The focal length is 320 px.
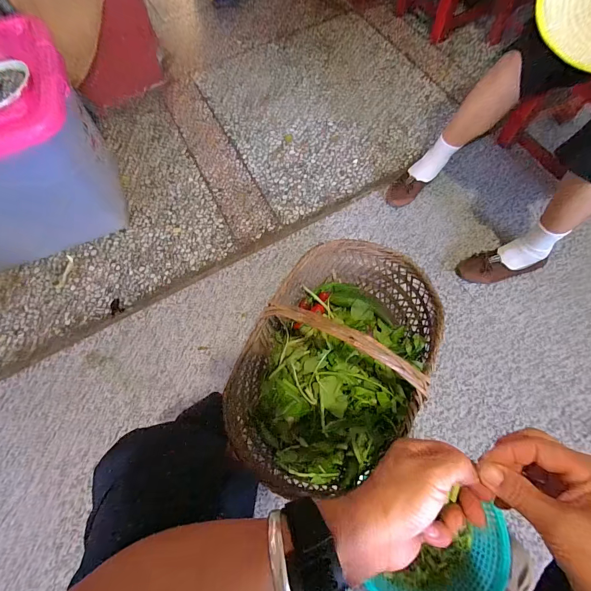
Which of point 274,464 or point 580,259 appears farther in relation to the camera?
point 580,259

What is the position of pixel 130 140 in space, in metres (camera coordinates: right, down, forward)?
(-0.597, -0.560, 1.169)

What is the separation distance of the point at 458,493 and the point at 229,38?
5.732 feet

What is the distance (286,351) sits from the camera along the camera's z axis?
0.73m

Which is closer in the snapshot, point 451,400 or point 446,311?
point 451,400

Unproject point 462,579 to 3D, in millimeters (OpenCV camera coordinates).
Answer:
(313, 531, 605)

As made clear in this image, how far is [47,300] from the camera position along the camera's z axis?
3.066 ft

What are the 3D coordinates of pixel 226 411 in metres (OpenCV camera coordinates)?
(-0.125, 0.209, 0.584)

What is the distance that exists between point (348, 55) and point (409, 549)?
1.56 meters

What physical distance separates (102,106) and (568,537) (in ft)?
5.18

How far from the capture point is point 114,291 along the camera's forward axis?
93.3 centimetres

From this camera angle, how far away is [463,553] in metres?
0.63

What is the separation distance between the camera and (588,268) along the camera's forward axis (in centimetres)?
89.4

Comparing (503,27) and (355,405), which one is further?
(503,27)

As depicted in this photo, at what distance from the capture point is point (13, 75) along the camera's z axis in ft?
2.28

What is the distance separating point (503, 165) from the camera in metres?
1.02

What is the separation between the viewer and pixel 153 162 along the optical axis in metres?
1.12

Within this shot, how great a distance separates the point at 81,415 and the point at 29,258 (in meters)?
0.54

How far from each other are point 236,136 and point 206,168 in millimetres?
171

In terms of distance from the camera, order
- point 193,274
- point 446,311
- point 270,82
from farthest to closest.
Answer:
point 270,82 > point 193,274 > point 446,311

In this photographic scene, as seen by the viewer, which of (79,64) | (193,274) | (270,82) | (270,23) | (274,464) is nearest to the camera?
(274,464)

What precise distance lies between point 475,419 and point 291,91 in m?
1.25

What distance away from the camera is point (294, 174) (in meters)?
1.08
